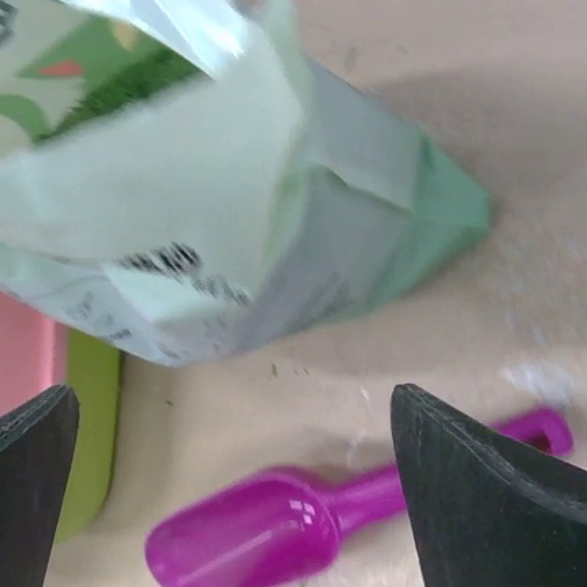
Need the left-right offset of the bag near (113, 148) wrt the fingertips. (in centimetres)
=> 2.7 cm to the left
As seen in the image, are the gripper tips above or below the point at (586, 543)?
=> above
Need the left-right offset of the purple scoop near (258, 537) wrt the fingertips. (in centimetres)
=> 1.2 cm to the right
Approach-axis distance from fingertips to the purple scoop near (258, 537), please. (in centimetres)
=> about 2.6 cm
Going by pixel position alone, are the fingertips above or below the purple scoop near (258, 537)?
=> above
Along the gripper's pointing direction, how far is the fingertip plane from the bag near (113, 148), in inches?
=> about 1.5 in
